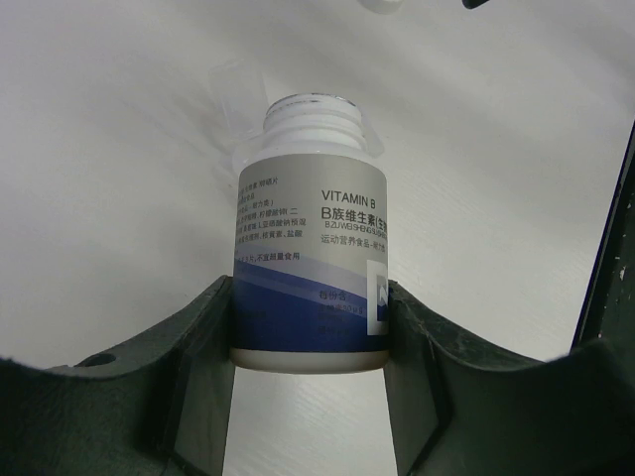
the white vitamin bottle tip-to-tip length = 8.3 centimeters
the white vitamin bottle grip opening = 4.5 centimeters
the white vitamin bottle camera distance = 10.4 centimeters
